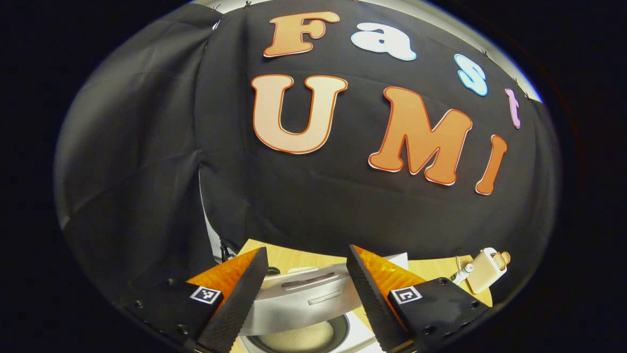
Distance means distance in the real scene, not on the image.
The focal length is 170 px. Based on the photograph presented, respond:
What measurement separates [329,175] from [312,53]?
19.10 inches

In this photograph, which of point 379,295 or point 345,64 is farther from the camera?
point 345,64

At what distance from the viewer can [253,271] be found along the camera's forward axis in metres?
0.107

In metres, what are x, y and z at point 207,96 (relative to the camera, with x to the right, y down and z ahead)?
(-0.433, -0.383, 0.528)

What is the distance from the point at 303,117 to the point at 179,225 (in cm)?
72.0

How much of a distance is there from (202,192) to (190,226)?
20.0cm

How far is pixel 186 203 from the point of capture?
0.591 meters

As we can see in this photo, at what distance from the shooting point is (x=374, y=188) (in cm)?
55.1

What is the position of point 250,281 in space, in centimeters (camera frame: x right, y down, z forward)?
(-4.6, 8.7, 9.5)

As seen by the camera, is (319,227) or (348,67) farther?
(319,227)

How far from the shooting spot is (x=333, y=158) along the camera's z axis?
54.3 centimetres

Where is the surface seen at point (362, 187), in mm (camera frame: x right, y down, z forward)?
(165, 41, 557)

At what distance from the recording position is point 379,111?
46.3 centimetres

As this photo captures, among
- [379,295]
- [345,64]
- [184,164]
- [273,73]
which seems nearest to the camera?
[379,295]

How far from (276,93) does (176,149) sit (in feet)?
1.512

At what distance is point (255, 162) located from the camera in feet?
2.056

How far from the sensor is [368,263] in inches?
4.41

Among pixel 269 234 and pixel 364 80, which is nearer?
pixel 364 80

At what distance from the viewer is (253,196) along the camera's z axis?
705 millimetres

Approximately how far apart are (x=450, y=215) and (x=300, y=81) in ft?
2.693

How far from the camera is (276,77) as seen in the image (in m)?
0.478

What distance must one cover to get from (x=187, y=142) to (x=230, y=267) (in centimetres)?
69.7

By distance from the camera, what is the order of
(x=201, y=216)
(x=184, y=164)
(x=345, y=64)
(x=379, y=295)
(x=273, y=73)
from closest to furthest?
(x=379, y=295) → (x=345, y=64) → (x=273, y=73) → (x=184, y=164) → (x=201, y=216)
